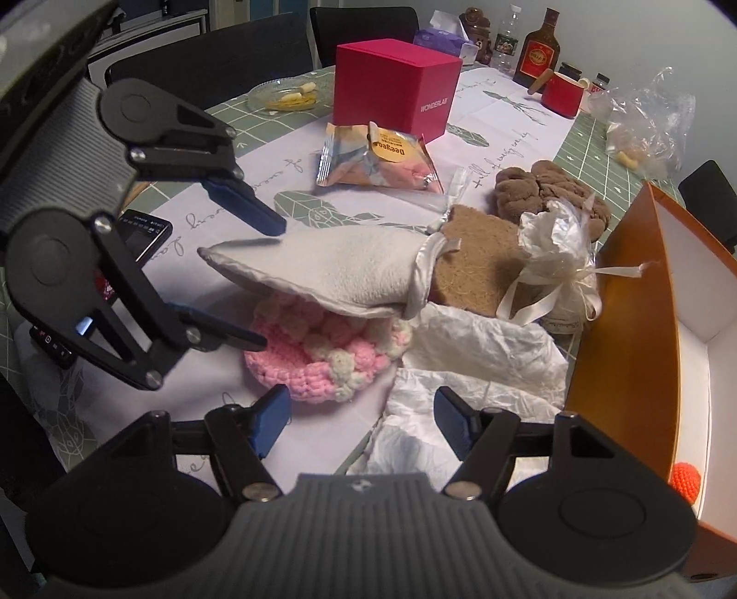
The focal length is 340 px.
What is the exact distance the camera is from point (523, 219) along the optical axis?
21.7 cm

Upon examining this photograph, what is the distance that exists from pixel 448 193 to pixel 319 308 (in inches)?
8.10

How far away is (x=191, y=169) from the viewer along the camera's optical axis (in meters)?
0.15

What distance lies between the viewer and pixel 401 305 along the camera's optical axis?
17.9 centimetres

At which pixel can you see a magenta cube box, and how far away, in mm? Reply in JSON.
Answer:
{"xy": [395, 87], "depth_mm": 314}

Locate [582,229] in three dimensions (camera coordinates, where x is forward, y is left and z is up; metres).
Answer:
(0.192, -0.146, 0.055)

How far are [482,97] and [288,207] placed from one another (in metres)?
0.51

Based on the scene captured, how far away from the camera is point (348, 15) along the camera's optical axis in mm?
596

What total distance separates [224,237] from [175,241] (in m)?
0.05

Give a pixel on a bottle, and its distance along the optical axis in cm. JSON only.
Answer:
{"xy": [539, 51], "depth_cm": 59.2}

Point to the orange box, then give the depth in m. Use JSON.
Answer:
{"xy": [621, 313], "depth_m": 0.193}

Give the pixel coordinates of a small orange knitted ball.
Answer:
(685, 480)

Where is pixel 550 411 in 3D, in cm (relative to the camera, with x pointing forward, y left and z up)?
(17.7, -11.1, -5.9)

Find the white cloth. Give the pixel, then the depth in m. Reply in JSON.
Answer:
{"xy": [460, 367], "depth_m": 0.194}

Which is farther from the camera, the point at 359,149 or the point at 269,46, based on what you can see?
the point at 269,46

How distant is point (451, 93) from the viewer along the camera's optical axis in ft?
1.20

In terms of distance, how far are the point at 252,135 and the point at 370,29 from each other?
1.890 ft

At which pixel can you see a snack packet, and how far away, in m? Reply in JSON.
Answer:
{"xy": [377, 157], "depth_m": 0.301}

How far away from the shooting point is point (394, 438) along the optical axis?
17.5 cm

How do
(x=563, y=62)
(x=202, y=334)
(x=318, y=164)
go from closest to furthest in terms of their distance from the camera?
(x=202, y=334) < (x=318, y=164) < (x=563, y=62)

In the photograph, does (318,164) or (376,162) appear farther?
(318,164)

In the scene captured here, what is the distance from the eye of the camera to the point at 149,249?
0.26 metres

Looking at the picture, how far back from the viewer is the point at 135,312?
4.72 inches
